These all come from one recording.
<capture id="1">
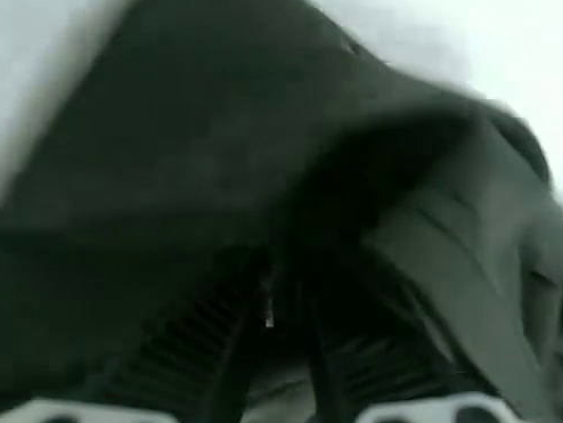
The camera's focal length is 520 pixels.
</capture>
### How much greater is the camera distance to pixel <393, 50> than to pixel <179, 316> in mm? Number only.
36

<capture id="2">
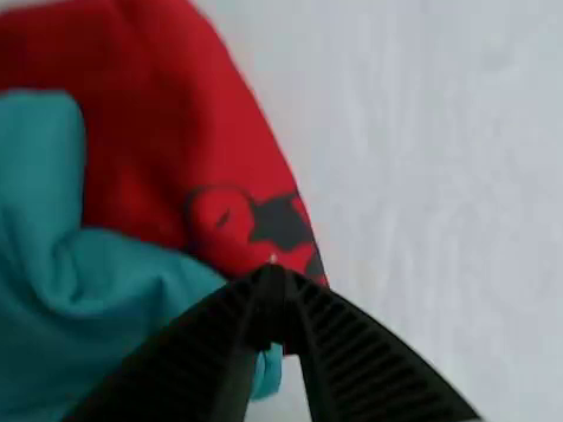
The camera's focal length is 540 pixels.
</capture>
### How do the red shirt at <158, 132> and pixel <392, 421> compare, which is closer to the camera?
pixel <392, 421>

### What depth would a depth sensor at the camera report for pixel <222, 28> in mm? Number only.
185

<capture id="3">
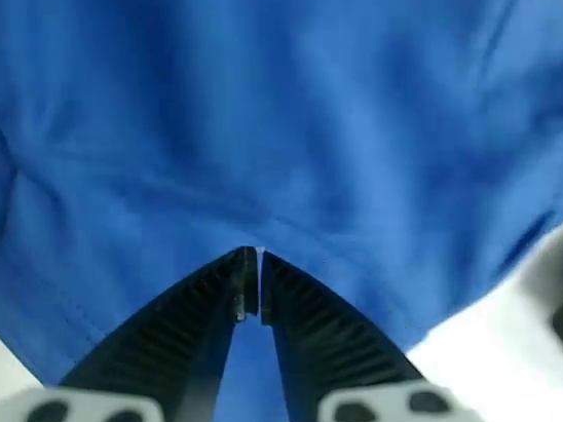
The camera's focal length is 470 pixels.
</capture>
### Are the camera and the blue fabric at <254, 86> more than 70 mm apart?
Yes.

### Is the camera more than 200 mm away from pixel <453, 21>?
No.

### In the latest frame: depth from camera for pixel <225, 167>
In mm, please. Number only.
146

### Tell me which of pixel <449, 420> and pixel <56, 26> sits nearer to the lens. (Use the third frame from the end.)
pixel <449, 420>

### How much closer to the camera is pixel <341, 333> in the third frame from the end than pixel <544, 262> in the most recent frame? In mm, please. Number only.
70

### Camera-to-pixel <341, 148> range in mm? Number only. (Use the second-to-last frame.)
195

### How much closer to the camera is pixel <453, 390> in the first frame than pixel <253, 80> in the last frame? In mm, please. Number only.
56

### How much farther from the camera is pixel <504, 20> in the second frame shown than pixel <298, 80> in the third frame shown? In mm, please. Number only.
36

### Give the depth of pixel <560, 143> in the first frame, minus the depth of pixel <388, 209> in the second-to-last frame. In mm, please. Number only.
-57

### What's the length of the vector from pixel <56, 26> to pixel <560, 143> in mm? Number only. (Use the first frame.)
141

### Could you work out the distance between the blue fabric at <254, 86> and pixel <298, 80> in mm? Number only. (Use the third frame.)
14

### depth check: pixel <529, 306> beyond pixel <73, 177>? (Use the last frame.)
Yes.

